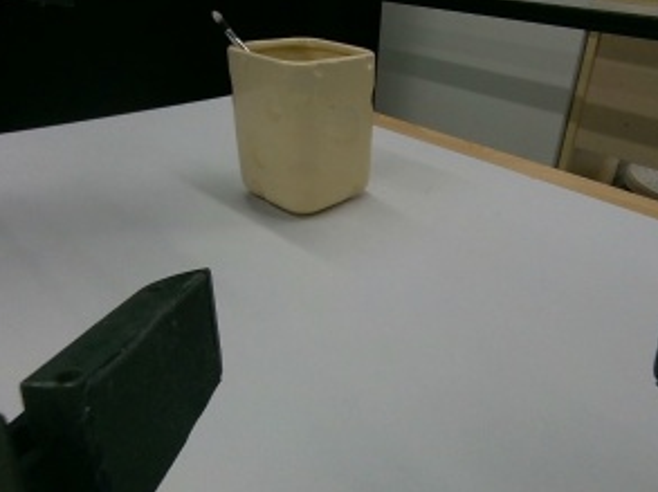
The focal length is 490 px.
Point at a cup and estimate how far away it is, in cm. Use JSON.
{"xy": [302, 77], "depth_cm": 30.3}
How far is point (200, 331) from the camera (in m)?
0.09
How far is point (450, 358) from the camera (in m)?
0.24
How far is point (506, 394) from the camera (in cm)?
22.3
